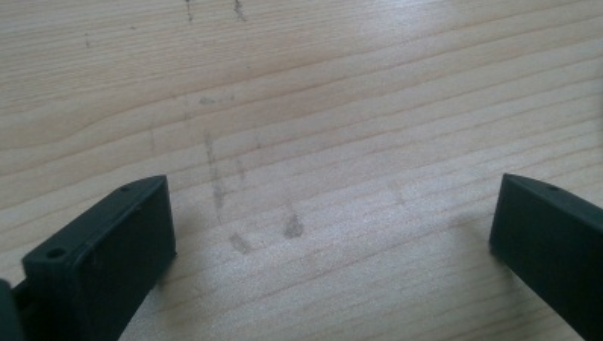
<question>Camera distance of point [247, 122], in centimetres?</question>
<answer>Around 11.6 cm.</answer>
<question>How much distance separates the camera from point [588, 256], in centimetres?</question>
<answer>Around 6.3 cm.</answer>
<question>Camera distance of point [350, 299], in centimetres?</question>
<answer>Around 9.2 cm.</answer>
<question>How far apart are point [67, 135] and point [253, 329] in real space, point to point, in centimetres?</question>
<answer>Around 9.2 cm.</answer>
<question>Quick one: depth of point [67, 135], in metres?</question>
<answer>Around 0.113 m.</answer>
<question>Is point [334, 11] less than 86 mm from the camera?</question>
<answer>No.</answer>
